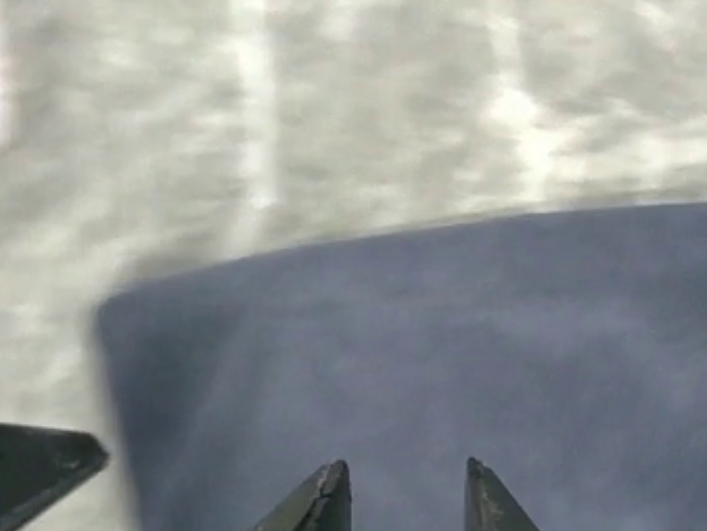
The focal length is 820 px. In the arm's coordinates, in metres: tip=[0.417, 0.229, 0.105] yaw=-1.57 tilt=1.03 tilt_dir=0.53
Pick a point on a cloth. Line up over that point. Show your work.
Cloth: pixel (641, 362)
Where the gripper would land: (633, 444)
Error right in the picture ~ 0.002 m
Error up in the picture ~ 0.022 m
Picture right, in the arm's axes = (cos(yaw), sin(yaw)) = (cos(-1.57), sin(-1.57)) = (0.001, -1.000)
Picture up, in the arm's axes = (-sin(yaw), cos(yaw)) = (1.000, 0.001)
Move = error right * picture right + error up * picture up = 0.002 * (0.001, -1.000) + 0.022 * (1.000, 0.001) = (0.022, -0.002) m
New position = tip + move = (0.417, 0.229) + (0.022, -0.002) = (0.439, 0.227) m
Length of the move = sqrt(0.022**2 + (-0.002)**2) = 0.022 m
Lined up before the move (within 0.02 m)? 0.022 >= 0.02, so no
